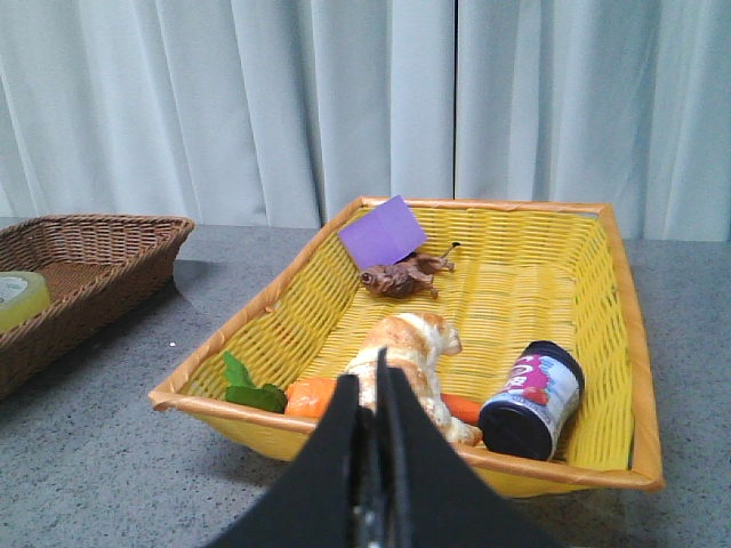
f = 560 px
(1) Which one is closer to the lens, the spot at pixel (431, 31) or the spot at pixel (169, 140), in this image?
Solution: Checking the spot at pixel (431, 31) against the spot at pixel (169, 140), the one with less depth is the spot at pixel (431, 31).
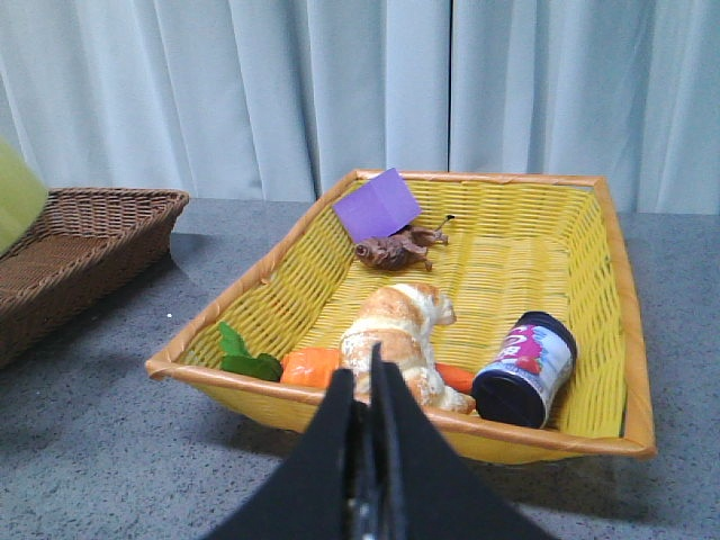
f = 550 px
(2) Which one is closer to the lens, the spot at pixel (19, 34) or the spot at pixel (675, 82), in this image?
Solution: Checking the spot at pixel (19, 34) against the spot at pixel (675, 82), the one with less depth is the spot at pixel (675, 82).
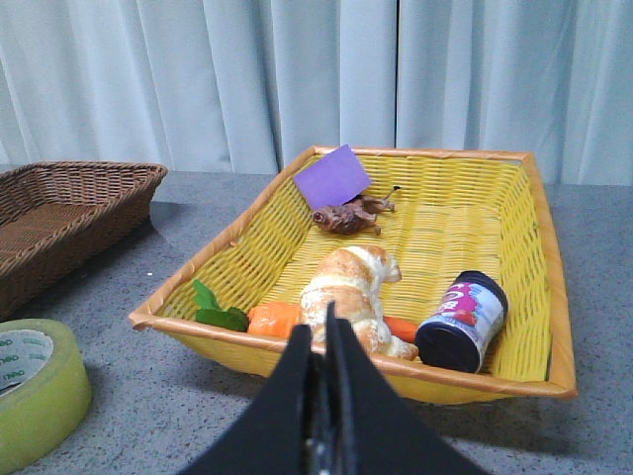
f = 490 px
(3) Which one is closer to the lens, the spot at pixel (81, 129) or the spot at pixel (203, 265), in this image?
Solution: Checking the spot at pixel (81, 129) against the spot at pixel (203, 265), the one with less depth is the spot at pixel (203, 265).
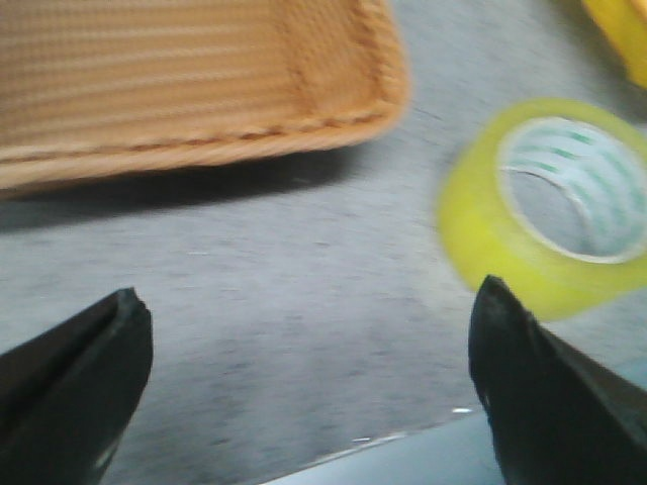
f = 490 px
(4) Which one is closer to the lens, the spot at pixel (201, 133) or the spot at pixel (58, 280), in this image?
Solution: Checking the spot at pixel (201, 133) against the spot at pixel (58, 280), the one with less depth is the spot at pixel (201, 133).
